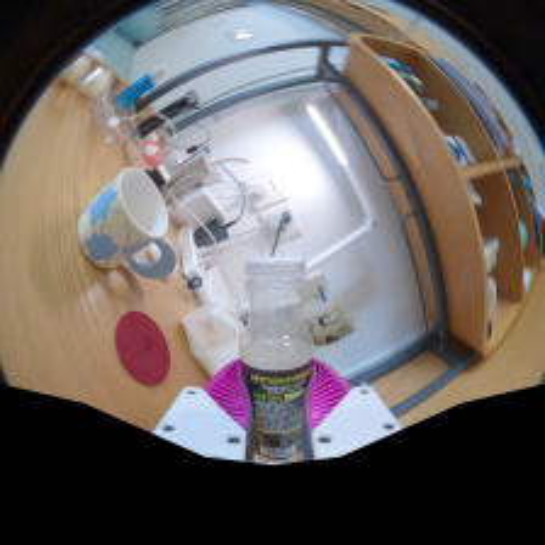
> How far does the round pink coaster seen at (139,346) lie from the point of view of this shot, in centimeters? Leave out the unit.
19.4
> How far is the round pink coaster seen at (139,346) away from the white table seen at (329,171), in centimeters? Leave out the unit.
54.4
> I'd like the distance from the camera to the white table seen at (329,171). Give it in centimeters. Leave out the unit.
49.4
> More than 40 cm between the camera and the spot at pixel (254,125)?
yes
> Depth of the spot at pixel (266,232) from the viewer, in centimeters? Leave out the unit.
51.5
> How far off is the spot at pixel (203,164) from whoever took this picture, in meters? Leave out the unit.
0.354
